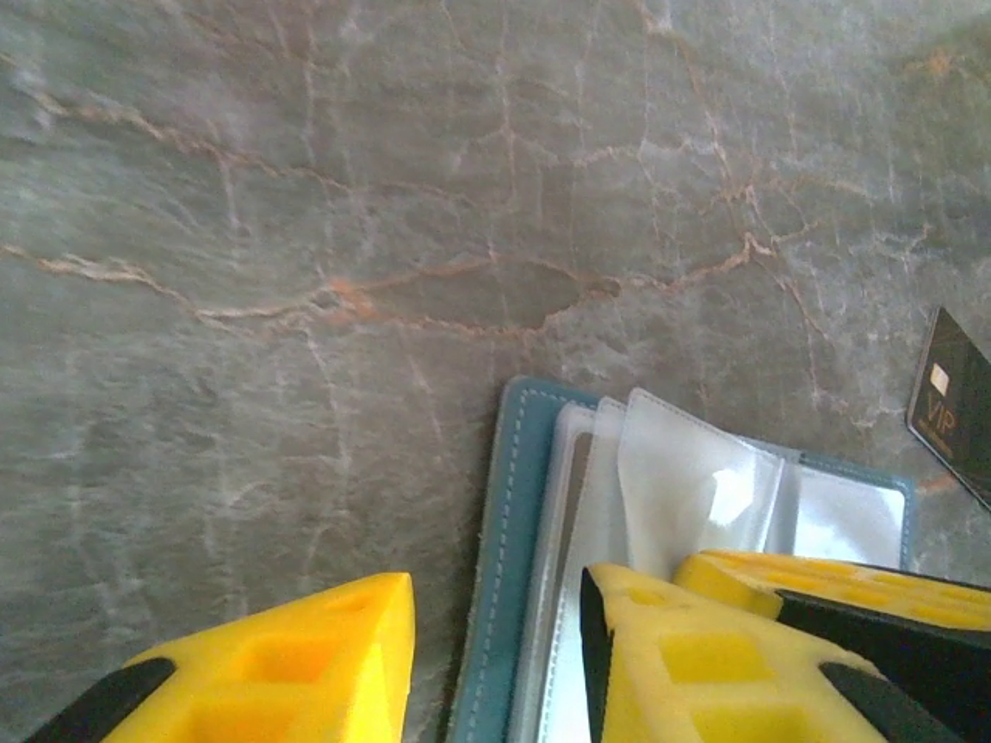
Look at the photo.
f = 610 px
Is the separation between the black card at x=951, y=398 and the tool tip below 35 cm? Yes
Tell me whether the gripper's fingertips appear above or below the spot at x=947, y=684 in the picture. Above
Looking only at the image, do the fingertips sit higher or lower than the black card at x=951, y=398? Lower
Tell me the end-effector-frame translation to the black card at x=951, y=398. 17.4 cm to the right, then 3.7 cm down, then 13.7 cm forward
